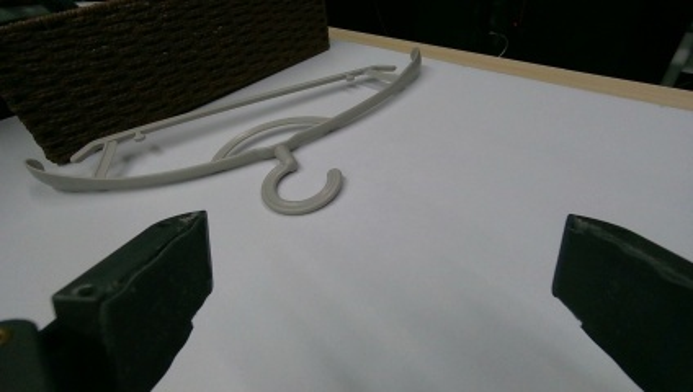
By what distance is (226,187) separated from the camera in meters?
0.30

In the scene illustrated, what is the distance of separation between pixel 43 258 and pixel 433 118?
13.47 inches

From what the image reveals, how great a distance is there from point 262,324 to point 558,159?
247 mm

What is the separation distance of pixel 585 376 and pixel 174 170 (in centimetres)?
31.7

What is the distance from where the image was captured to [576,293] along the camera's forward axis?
85 mm

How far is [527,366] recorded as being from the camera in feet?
0.54

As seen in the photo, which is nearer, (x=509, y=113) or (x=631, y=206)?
(x=631, y=206)

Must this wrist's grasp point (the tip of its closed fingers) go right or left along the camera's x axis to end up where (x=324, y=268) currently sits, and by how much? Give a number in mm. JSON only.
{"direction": "left", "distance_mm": 22}

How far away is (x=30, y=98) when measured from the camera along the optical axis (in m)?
0.32

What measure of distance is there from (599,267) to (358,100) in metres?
0.34

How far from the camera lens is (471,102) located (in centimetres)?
35.8

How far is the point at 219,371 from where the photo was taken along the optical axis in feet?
0.59

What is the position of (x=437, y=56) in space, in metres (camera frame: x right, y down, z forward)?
(0.125, -0.192, 0.488)

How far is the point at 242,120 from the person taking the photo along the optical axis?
0.39m

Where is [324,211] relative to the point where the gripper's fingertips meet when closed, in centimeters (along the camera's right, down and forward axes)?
(-2.5, 0.5, 15.0)

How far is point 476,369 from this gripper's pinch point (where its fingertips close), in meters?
0.11

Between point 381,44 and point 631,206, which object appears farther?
point 381,44

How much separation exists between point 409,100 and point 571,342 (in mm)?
271

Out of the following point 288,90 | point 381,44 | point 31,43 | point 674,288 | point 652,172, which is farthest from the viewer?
point 381,44

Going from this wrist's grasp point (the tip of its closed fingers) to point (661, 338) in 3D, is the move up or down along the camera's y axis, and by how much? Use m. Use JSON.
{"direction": "down", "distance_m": 0.021}

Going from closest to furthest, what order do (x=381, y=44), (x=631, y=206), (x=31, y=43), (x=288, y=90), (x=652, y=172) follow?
(x=631, y=206) → (x=652, y=172) → (x=31, y=43) → (x=288, y=90) → (x=381, y=44)

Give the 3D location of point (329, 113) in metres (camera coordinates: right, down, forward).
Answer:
(-0.018, -0.087, 0.376)

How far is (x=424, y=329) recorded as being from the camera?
185 mm

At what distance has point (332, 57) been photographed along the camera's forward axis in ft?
1.63

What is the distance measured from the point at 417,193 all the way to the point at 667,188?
0.17 m

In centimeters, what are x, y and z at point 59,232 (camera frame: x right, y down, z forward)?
(-22.8, 3.0, 28.1)

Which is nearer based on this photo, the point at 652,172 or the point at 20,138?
the point at 652,172
